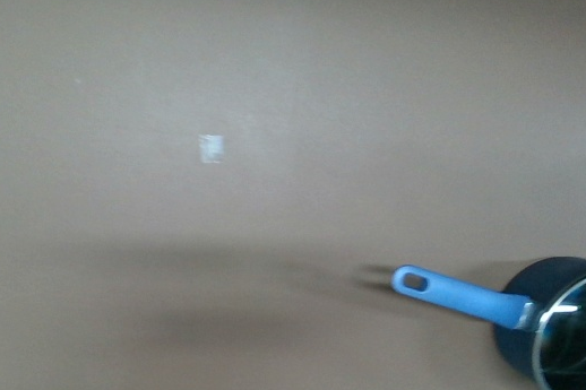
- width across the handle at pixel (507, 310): 3.2 cm
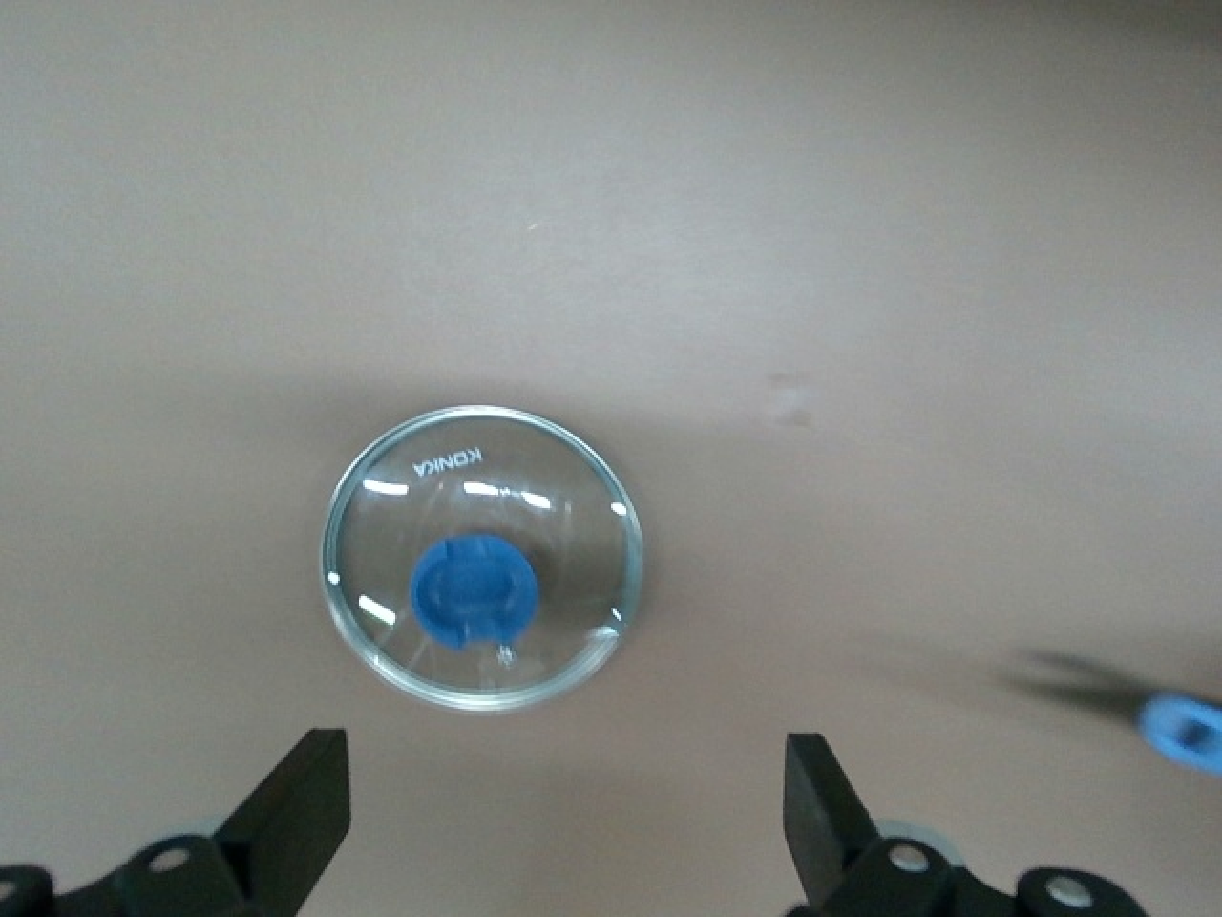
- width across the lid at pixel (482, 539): 17.8 cm
